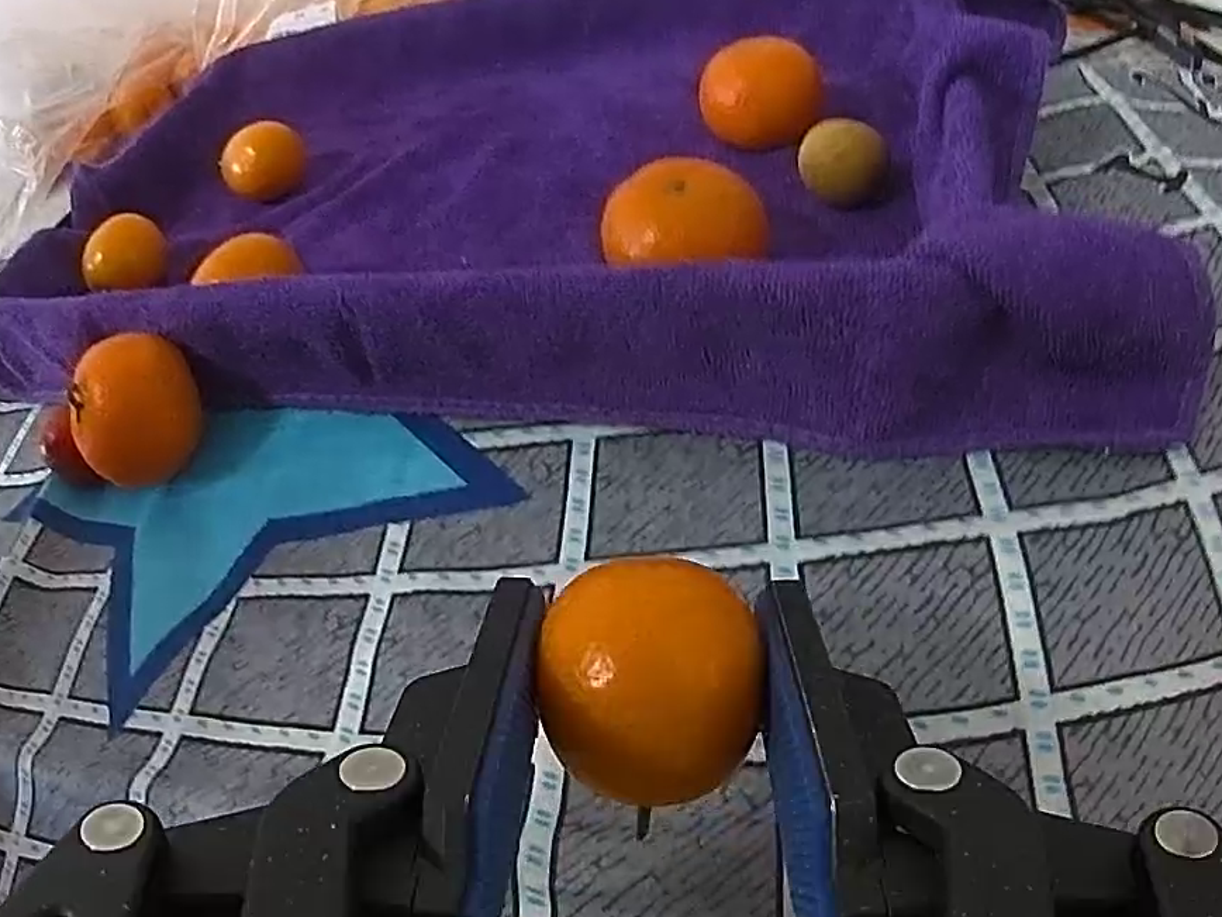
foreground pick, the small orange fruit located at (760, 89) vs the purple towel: The small orange fruit
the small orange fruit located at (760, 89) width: 39 mm
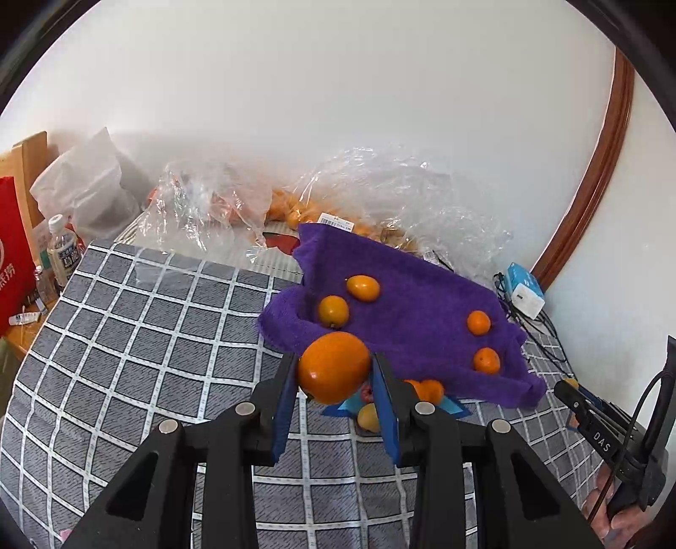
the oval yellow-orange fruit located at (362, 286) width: 40 mm
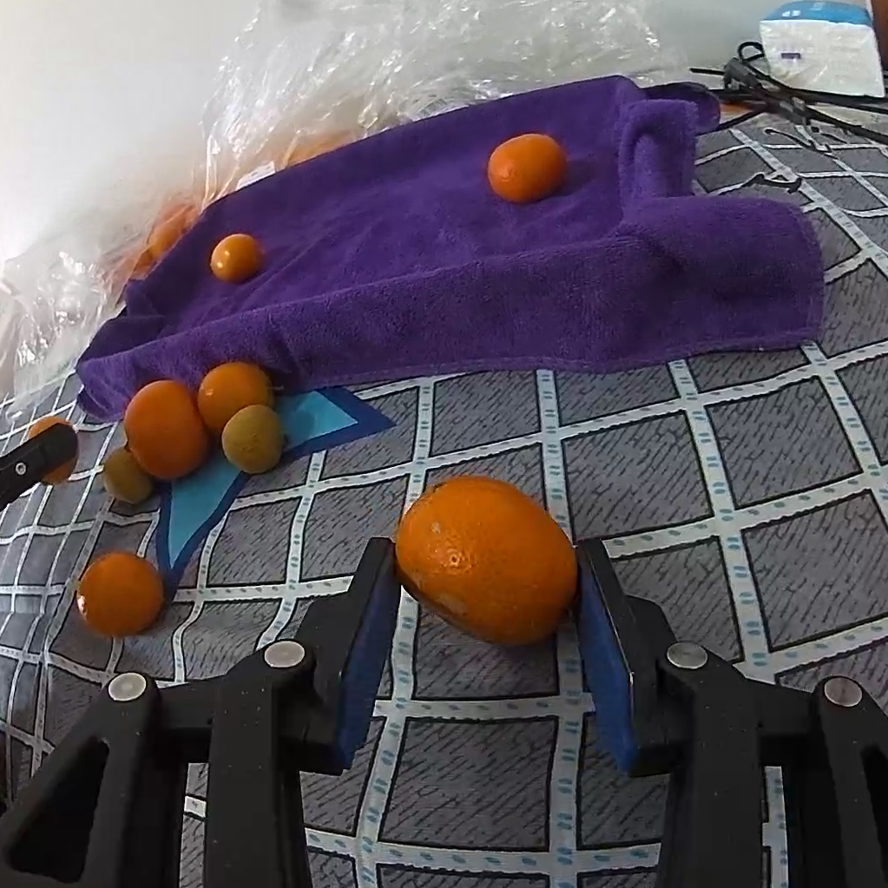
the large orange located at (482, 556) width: 37 mm
